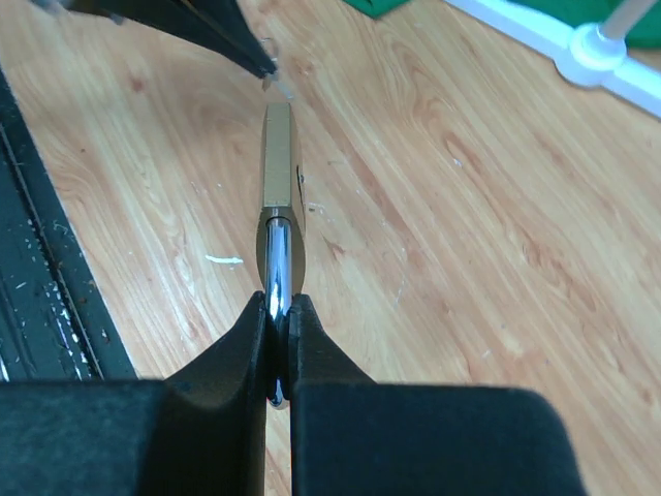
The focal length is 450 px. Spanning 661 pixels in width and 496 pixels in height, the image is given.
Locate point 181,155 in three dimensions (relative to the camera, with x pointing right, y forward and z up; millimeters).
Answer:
(-145, 422, 90)

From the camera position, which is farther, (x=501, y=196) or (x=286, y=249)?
(x=501, y=196)

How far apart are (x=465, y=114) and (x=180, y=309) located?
0.335 m

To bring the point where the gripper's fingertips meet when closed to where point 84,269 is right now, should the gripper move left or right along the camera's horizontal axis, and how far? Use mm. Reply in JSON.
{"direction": "left", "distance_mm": 208}

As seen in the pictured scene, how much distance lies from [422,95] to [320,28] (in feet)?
0.433

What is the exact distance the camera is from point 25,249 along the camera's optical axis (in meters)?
0.386

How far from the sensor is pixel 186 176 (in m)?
0.416

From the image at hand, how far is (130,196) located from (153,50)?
0.166 metres

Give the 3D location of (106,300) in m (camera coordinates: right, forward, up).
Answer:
(-0.197, 0.379, -0.046)

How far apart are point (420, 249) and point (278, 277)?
29.9cm

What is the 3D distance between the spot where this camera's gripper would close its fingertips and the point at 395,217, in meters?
0.285

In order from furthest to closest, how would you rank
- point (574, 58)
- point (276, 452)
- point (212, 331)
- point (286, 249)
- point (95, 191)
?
point (574, 58)
point (95, 191)
point (212, 331)
point (286, 249)
point (276, 452)

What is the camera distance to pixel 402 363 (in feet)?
1.258

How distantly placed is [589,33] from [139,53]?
454 millimetres

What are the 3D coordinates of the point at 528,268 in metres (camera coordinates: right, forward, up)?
(0.179, 0.415, -0.018)

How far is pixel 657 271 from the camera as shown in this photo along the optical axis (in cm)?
42.3

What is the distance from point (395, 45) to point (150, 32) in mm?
261

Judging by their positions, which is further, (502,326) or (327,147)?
(327,147)

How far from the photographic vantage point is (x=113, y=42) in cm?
45.2

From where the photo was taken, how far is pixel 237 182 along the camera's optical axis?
16.46 inches

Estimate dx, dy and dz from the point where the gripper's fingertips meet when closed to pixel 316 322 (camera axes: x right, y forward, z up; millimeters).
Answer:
(12, -34, -1)

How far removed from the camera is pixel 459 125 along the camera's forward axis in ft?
1.479

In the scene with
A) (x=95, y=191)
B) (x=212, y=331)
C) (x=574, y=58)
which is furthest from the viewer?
(x=574, y=58)

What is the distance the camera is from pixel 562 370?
15.42 inches

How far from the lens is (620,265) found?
1.384ft

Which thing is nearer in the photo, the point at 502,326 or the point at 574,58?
the point at 502,326

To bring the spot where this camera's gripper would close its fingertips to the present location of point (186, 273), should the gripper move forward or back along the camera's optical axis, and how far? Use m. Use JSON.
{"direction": "forward", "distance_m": 0.242}
